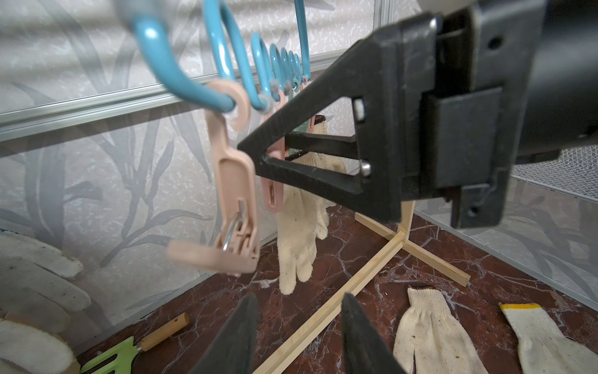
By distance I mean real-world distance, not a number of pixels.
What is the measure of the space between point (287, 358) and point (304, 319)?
0.073 meters

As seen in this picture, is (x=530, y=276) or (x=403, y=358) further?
(x=530, y=276)

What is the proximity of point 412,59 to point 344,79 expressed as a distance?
2.1cm

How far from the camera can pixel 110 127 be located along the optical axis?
0.344 meters

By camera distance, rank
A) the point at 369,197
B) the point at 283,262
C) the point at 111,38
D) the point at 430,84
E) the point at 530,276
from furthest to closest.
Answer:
the point at 530,276
the point at 111,38
the point at 283,262
the point at 369,197
the point at 430,84

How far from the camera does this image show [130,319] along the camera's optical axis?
1.509ft

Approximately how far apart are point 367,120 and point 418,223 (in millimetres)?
588

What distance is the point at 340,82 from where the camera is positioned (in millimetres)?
74

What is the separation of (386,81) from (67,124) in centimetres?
41.0

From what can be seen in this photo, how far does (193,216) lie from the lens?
1.564ft

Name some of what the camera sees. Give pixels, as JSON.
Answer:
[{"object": "blue hanger", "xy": [155, 57]}]

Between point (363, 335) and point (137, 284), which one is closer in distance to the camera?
point (363, 335)

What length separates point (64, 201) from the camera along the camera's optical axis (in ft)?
1.131

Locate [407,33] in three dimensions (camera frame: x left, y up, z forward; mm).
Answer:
(-31, 40, 59)

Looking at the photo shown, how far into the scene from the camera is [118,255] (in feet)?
1.371

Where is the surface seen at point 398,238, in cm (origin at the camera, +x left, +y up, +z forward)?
(-22.8, -11.1, 47.5)

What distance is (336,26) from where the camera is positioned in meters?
0.497

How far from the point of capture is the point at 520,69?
0.052 m
